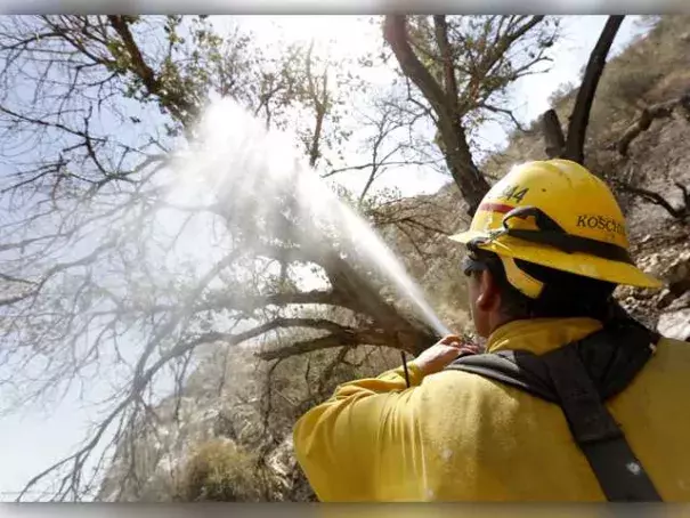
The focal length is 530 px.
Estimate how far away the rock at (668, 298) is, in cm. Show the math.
Opposite edges: (656, 307), (673, 291)
True span ~ 15.1 cm
Span in pixels = sqrt((673 - 656)**2 + (307 - 291)**2) = 23 px
Distance from the camera = focal length * true span / span in pixels = 530 * 15.1 / 23 = 348.0 cm
